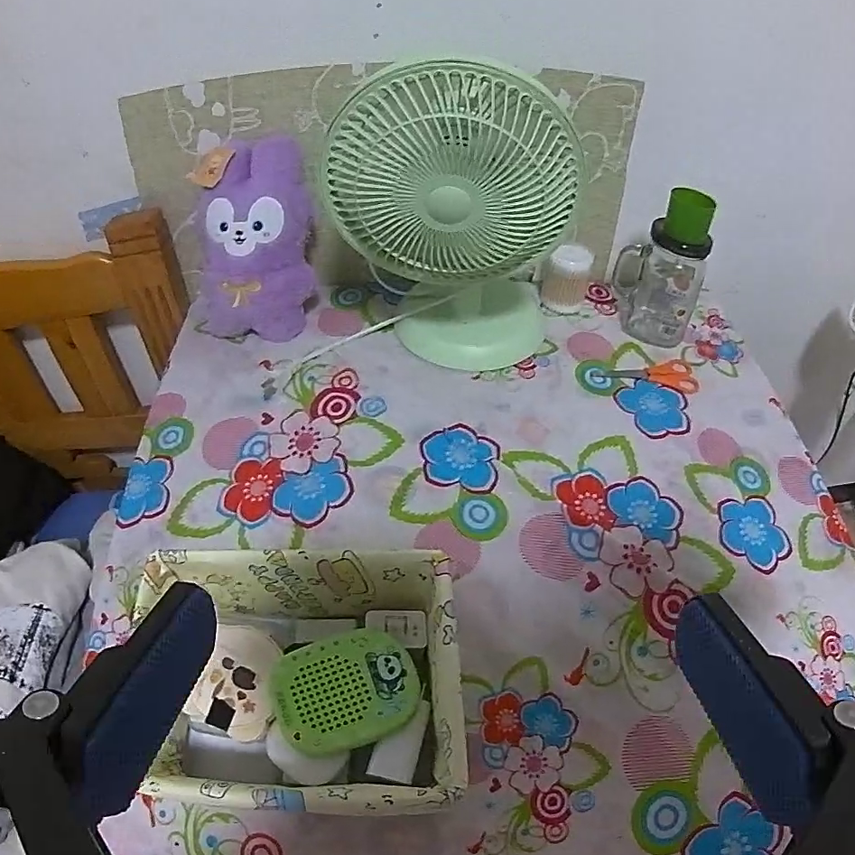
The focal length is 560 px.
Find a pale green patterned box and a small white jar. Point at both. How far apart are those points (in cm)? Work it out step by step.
Pale green patterned box: pixel (450, 666), depth ≈ 29.1 cm
Small white jar: pixel (568, 278), depth ≈ 63.0 cm
Offset in the image plane ≈ 34.4 cm
Depth offset = 63.0 - 29.1 = 33.9 cm
Distance = √(offset in the image plane² + depth offset²) = √(34.4² + 33.9²) = 48.3 cm
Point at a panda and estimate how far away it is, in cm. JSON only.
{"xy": [347, 693], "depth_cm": 30.5}
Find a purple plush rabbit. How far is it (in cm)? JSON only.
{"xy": [254, 242], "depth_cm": 54.1}
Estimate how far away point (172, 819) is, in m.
0.284
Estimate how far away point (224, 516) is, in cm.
45.9
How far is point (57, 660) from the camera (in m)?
0.493
